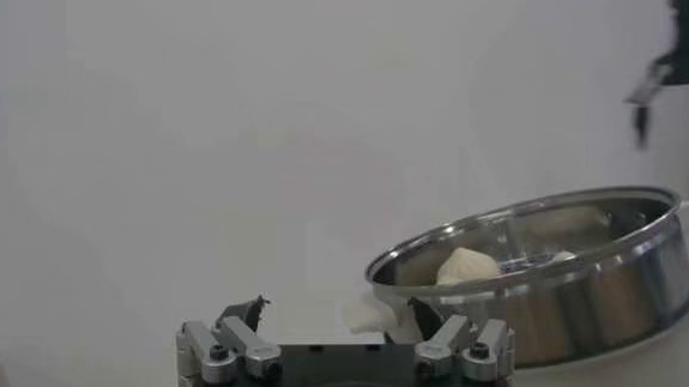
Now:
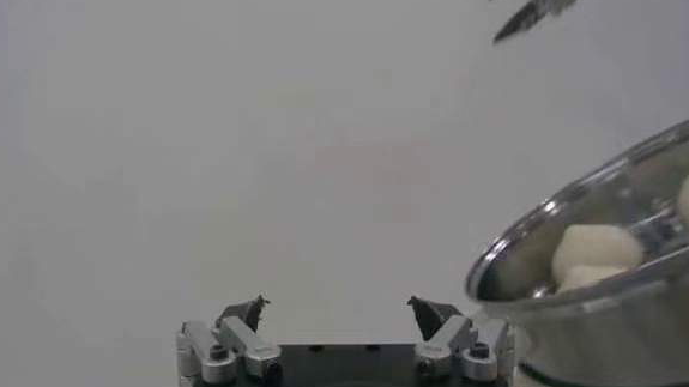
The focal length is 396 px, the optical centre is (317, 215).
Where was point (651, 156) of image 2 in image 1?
[530, 213]
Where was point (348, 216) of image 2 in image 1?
[290, 188]
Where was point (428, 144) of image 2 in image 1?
[377, 148]
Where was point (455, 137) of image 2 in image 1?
[401, 149]
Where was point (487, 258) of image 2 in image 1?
[389, 255]
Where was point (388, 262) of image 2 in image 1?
[313, 239]
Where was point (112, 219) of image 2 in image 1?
[66, 124]
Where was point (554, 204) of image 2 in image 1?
[453, 228]
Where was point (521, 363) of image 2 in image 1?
[385, 336]
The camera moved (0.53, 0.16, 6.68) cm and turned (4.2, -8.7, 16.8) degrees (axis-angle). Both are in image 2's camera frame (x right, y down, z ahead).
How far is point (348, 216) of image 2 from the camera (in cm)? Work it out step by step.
In image 1: (290, 188)
Lens distortion: small
Corrected for the turn = (290, 188) rotated by (-4.2, 8.7, -16.8) degrees = (347, 217)
Disparity in x = 347 - 348 = -1 px, too small to triangulate
Estimated depth ≈ 63.0 cm
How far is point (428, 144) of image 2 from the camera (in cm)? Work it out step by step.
In image 1: (377, 148)
Lens distortion: small
Corrected for the turn = (377, 148) rotated by (-4.2, 8.7, -16.8) degrees = (420, 152)
Disparity in x = 420 - 428 = -8 px, too small to triangulate
Estimated depth ≈ 62.8 cm
